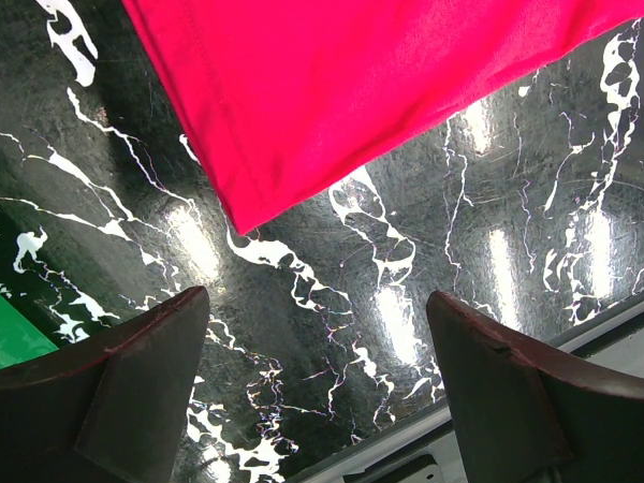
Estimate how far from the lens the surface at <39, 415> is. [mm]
The camera is 61 millimetres from the surface at <39, 415>.
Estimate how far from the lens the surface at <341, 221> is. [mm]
The camera is 218 millimetres from the surface at <341, 221>.
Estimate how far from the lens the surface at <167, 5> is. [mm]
The camera is 153 millimetres from the surface at <167, 5>.
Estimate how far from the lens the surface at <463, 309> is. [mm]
The camera is 119 millimetres from the surface at <463, 309>.
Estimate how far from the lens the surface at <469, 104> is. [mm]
The camera is 203 millimetres from the surface at <469, 104>.
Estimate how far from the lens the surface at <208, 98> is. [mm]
The camera is 171 millimetres from the surface at <208, 98>.
